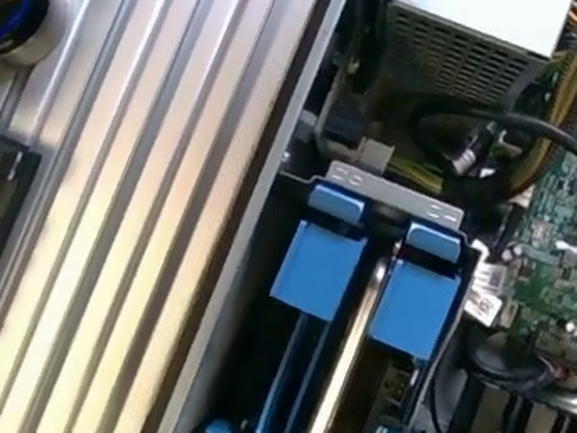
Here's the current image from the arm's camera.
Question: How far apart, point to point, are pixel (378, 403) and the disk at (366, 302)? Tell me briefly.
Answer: Straight-line distance, pixel (378, 403) to the disk at (366, 302): 3.2 cm.

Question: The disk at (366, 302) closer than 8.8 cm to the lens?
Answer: No

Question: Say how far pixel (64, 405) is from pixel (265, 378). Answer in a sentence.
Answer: Pixel (265, 378) lies at a distance from pixel (64, 405) of about 17.8 cm.

